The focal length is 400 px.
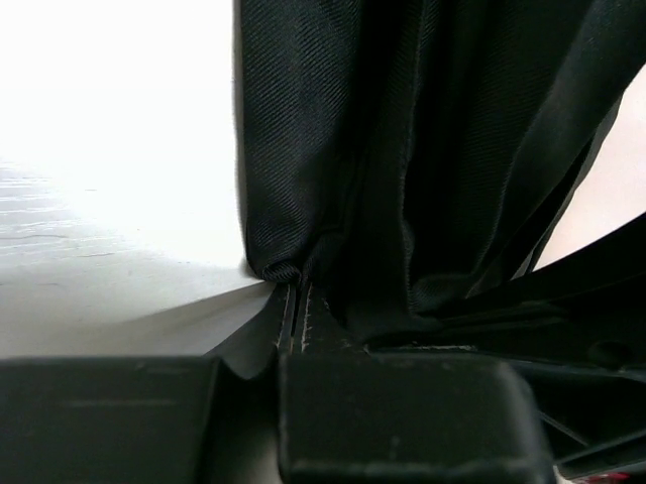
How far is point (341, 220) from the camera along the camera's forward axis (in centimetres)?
15.1

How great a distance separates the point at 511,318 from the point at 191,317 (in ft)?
0.355

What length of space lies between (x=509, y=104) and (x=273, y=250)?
90 millimetres

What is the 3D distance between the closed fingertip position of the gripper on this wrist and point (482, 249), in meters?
0.074

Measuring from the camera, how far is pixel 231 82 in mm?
100

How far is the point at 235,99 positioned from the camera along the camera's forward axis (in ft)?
0.341

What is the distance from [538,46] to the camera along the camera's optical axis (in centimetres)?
11.6

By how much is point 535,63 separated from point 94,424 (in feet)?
0.459

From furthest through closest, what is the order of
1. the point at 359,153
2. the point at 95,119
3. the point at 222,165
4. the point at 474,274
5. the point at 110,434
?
the point at 474,274 → the point at 359,153 → the point at 222,165 → the point at 95,119 → the point at 110,434

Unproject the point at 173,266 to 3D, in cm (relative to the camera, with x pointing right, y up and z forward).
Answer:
(-4.0, -0.6, 11.2)

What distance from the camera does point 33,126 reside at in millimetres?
72

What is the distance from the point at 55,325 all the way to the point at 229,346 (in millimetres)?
42

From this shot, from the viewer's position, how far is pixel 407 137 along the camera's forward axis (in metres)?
0.130

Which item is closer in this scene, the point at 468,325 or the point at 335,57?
the point at 335,57

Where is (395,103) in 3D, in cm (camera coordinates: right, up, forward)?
(2.5, 4.5, 12.5)

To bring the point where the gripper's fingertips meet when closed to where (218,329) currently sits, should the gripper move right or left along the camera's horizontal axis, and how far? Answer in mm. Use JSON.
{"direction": "left", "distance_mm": 28}

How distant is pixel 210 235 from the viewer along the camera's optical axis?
0.118 metres

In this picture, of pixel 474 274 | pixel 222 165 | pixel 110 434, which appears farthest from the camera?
pixel 474 274

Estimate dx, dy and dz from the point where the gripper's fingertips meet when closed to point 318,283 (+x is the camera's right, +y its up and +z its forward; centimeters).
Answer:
(0.7, 0.2, 0.7)

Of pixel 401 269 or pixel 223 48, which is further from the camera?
pixel 401 269

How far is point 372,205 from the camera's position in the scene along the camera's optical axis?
144 millimetres

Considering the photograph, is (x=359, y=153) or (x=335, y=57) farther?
(x=359, y=153)

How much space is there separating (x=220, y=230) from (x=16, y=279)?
0.171 feet

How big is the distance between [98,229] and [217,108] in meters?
0.041

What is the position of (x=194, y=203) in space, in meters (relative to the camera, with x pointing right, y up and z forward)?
(-0.033, 0.012, 0.108)

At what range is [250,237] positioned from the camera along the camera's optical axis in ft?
0.416
